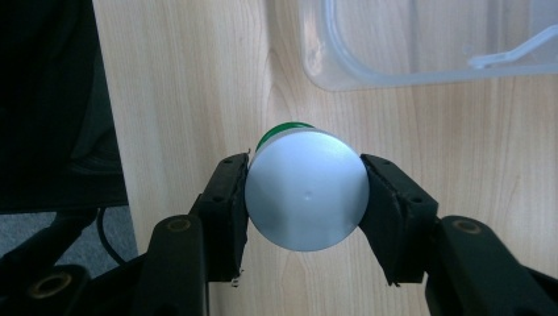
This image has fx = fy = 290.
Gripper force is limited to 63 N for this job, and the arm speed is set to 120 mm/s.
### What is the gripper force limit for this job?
63 N

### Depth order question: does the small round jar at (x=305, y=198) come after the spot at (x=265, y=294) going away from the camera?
no

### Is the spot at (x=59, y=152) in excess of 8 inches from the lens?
yes

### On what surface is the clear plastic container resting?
On the wooden table

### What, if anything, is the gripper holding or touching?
The gripper is holding a round object with a silvery-white top and a green part beneath it.

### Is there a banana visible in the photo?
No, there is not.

